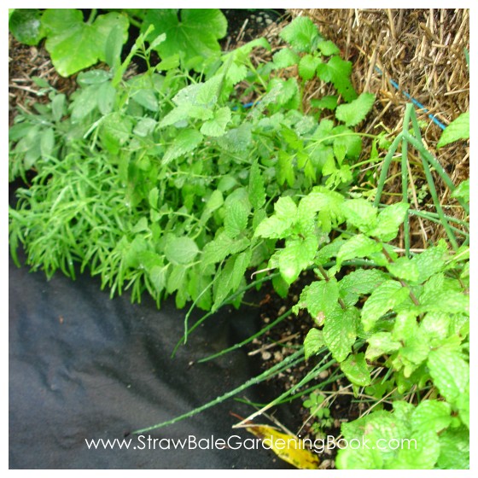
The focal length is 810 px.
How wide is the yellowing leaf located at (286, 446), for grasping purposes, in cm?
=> about 3.6 cm
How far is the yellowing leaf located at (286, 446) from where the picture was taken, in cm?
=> about 107.4 cm
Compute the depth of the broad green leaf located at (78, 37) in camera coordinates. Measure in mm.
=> about 1386 mm
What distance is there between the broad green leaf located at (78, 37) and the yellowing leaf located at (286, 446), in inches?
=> about 30.4 in
